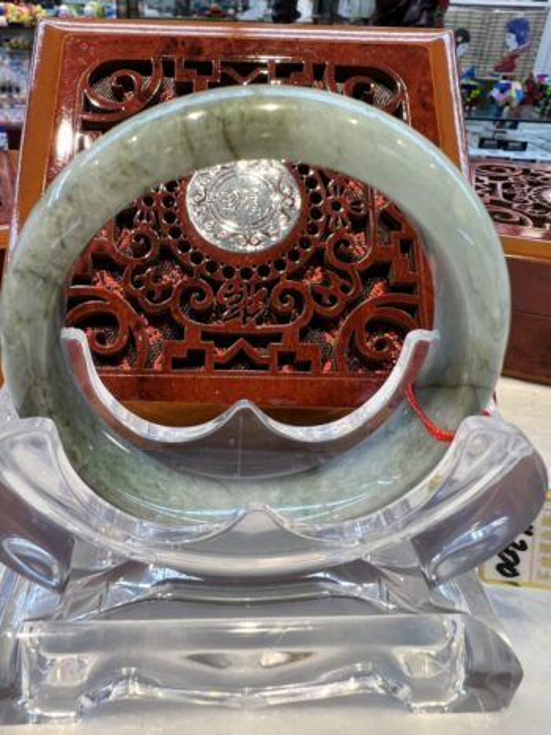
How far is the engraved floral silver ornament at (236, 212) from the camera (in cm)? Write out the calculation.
Edges: (185, 206), (302, 206)
Actual size ≈ 2.9 cm
Apparent size = 302 − 185 = 117 px
Focal length ≈ 600 px
Depth = focal length × actual size ÷ apparent size = 600 × 2.9 ÷ 117 = 14.9 cm
